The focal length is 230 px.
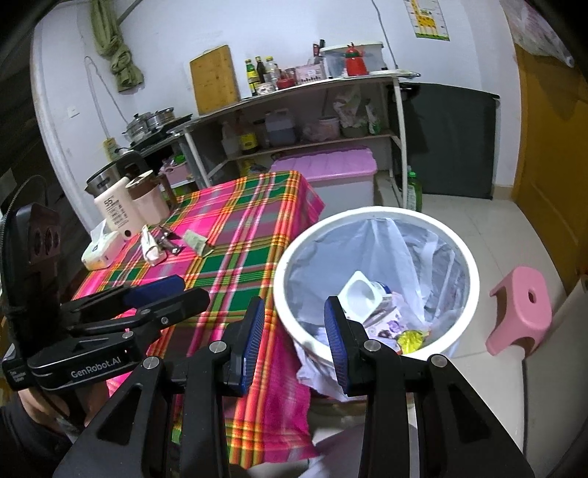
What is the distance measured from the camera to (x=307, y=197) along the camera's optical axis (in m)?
0.532

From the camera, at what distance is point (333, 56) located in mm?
782

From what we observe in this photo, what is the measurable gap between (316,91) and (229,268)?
1.239 meters

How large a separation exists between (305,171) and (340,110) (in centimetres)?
37.5

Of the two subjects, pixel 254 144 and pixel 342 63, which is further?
pixel 254 144

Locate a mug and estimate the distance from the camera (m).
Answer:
(147,199), 0.478 m

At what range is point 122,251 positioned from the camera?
1.550 feet

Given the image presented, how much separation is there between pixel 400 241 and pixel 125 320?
13.59 inches

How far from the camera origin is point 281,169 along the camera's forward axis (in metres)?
1.106

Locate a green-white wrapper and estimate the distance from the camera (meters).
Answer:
(197, 241), 0.363 meters

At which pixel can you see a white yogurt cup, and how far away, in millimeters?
(362, 291), 311 millimeters

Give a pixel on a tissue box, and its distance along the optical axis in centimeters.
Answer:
(103,250), 42.3 centimeters

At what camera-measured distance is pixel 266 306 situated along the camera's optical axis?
24.9 centimetres

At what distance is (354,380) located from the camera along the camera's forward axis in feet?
0.215

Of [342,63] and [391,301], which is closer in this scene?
[391,301]

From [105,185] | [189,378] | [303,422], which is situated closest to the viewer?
[189,378]

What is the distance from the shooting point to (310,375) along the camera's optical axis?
234 millimetres

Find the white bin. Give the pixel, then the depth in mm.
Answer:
(371, 211), 325 mm

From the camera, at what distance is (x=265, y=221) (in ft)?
1.274

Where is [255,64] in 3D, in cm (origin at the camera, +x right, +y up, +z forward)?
(-21.4, 107.6, 99.9)

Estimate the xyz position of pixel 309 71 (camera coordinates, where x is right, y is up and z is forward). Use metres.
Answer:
(0.092, 0.943, 0.944)

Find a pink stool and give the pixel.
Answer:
(522, 309)

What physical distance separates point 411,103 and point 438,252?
107.9 centimetres
